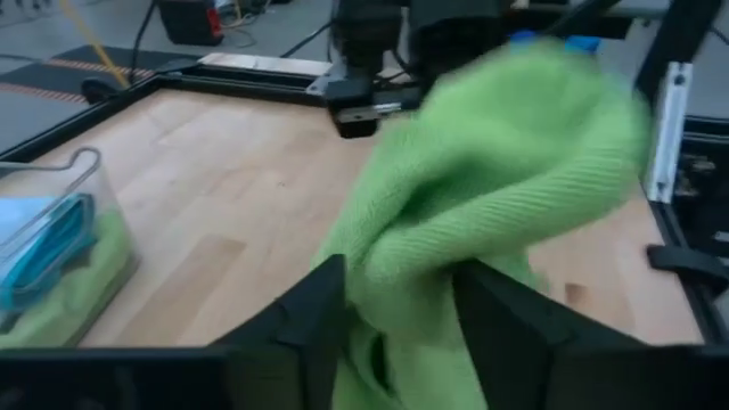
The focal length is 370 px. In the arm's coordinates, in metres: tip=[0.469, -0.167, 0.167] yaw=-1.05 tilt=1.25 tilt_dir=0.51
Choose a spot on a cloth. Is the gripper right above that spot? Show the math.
Cloth: at (509, 163)
Where the gripper would land: (401, 272)
Gap right in the image ≈ 0.027 m
Gap up in the image ≈ 0.010 m
Image right, in the arm's axes = (cos(yaw), sin(yaw)) = (cos(-1.05), sin(-1.05)) = (0.498, -0.867)
Image up, in the arm's axes = (-sin(yaw), cos(yaw)) = (0.867, 0.498)
Move = gap right * image right + gap up * image up = 0.027 * (0.498, -0.867) + 0.010 * (0.867, 0.498) = (0.022, -0.018) m
New position = tip + move = (0.469, -0.167) + (0.022, -0.018) = (0.491, -0.185) m
Length of the move = sqrt(0.022^2 + (-0.018)^2) = 0.028 m
Lined up (within 0.02 m)? 0.028 >= 0.02, so no
